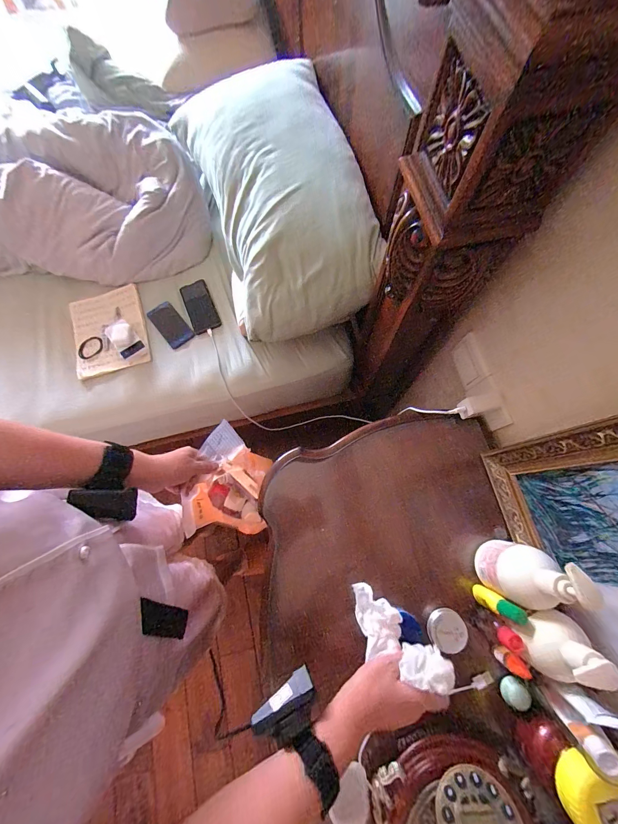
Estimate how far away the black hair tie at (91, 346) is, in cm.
82.3
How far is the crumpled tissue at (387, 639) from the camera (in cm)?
40.4
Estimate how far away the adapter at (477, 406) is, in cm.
52.0
